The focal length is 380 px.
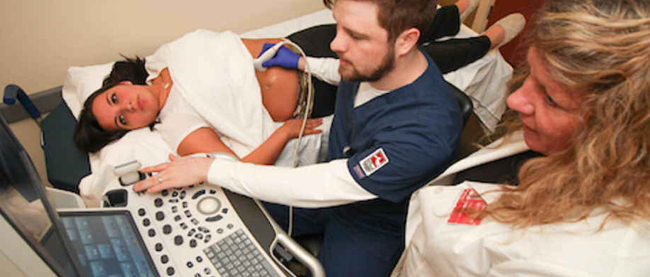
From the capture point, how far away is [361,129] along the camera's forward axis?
1.20m

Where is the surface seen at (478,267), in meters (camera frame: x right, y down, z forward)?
(0.31, 0.26, 0.78)

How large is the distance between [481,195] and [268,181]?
0.54 meters

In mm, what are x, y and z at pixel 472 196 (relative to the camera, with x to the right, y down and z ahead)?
(342, 134, 900)

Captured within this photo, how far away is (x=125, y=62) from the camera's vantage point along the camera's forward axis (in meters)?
1.66

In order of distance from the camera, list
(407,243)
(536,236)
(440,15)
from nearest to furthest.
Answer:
(536,236), (407,243), (440,15)

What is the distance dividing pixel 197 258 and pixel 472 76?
1470 millimetres

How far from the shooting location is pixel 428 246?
2.87 feet

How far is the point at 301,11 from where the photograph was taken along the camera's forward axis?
217 cm

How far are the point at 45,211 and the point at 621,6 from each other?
3.24 ft

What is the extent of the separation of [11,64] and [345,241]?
156 cm

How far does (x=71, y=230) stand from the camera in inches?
31.4

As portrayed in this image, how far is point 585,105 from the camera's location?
2.26 feet

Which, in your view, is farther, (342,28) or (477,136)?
(477,136)

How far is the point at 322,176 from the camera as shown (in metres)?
1.04

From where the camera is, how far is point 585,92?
0.68 metres

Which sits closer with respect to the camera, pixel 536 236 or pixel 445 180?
pixel 536 236

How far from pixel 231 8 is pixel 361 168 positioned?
51.6 inches

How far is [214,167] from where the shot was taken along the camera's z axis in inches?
41.2

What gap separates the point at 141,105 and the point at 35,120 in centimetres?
62

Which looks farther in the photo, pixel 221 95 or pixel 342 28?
pixel 221 95

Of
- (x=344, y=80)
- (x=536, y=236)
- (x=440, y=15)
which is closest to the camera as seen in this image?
(x=536, y=236)

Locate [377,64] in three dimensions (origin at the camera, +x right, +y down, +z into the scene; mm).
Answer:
(146, -206, 1071)
